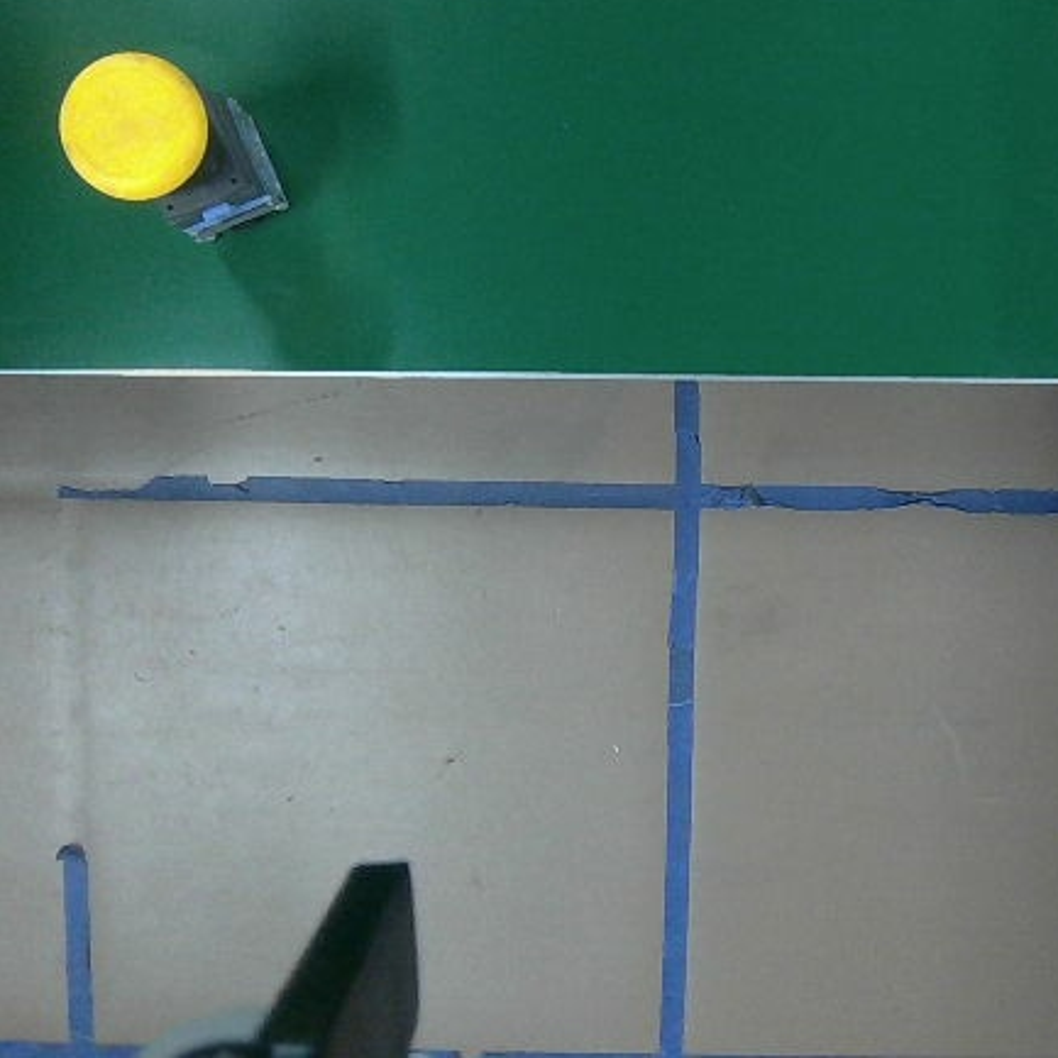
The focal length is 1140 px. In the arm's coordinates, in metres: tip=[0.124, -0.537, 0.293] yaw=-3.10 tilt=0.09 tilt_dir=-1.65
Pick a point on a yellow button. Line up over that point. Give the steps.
Yellow button: pixel (133, 116)
Where the gripper would land: (692, 599)
Gap right in the image ≈ -0.155 m
Gap up in the image ≈ 0.156 m
Image right, in the arm's axes = (cos(yaw), sin(yaw)) = (cos(-3.10), sin(-3.10)) = (-0.999, -0.042)
Image up, in the arm's axes = (-sin(yaw), cos(yaw)) = (0.042, -0.999)
Move = gap right * image right + gap up * image up = -0.155 * (-0.999, -0.042) + 0.156 * (0.042, -0.999) = (0.161, -0.149) m
Goal = tip + move = (0.124, -0.537) + (0.161, -0.149) = (0.285, -0.686) m
Length of the move = sqrt(0.161^2 + (-0.149)^2) = 0.219 m
Lined up already (within 0.02 m)? 0.219 >= 0.02, so no
